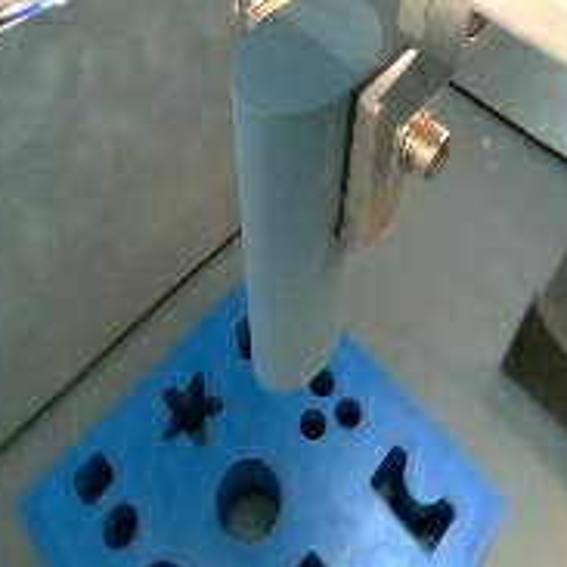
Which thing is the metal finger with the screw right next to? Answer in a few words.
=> The grey cylinder
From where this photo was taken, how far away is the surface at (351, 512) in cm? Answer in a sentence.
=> The camera is 31.6 centimeters from the surface at (351, 512).
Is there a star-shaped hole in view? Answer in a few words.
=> Yes, there is one.
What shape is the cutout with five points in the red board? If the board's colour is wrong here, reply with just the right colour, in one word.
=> Blue
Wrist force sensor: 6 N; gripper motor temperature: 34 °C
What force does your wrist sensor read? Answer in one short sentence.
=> My wrist force sensor reads 6 N.
